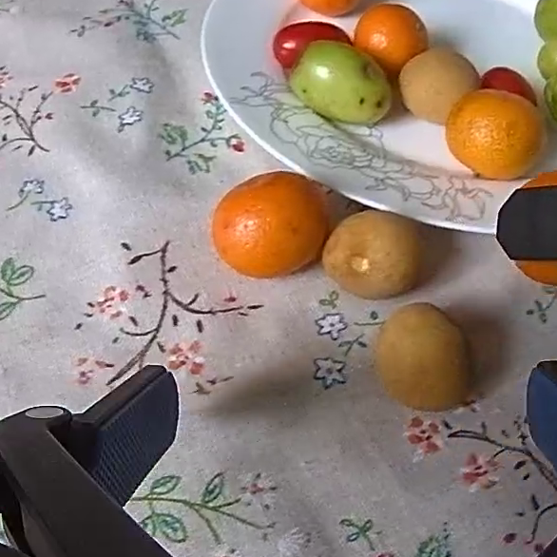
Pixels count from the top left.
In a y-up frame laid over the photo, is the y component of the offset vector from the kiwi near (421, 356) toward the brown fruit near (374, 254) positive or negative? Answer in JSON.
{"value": "positive"}

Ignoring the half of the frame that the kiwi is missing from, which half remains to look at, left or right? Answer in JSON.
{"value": "right"}

